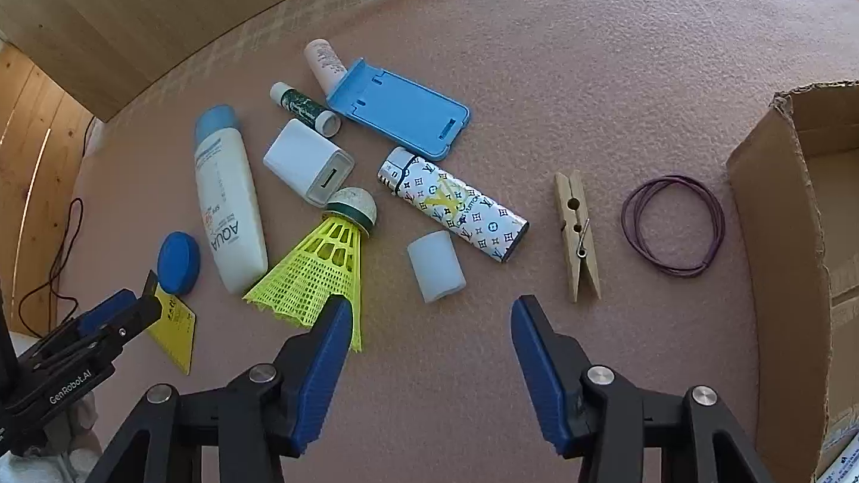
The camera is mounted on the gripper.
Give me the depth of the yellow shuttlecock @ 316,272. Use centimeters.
15.0 cm
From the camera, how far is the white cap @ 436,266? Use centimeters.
16.6 cm
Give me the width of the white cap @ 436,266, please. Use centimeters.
2.1 cm
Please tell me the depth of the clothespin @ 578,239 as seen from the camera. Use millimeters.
149 mm
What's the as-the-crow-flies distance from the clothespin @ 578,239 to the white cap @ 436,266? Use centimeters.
6.4 cm
